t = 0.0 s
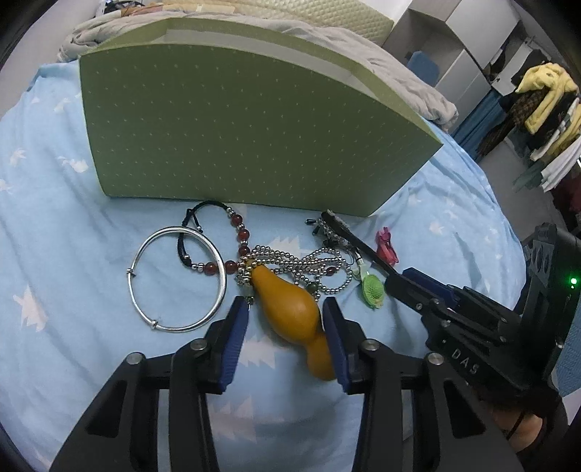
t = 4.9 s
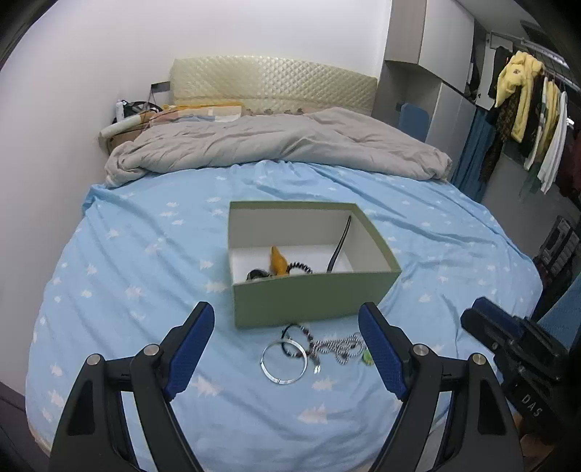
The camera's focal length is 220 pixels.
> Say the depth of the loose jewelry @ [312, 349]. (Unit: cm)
30.2cm
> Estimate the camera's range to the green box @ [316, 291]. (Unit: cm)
28.8cm
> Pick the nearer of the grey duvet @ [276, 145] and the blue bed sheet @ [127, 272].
The blue bed sheet
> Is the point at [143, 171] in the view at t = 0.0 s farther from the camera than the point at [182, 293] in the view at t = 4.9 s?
No
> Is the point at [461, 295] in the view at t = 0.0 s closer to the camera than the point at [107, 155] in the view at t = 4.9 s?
Yes
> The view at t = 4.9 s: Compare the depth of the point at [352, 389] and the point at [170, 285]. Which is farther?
The point at [170, 285]
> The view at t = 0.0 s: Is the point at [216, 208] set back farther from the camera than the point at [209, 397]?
Yes
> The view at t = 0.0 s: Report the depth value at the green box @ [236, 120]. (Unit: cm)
10.6cm
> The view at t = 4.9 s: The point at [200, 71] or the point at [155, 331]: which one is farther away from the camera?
The point at [200, 71]
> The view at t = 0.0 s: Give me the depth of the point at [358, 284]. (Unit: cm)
16.4cm
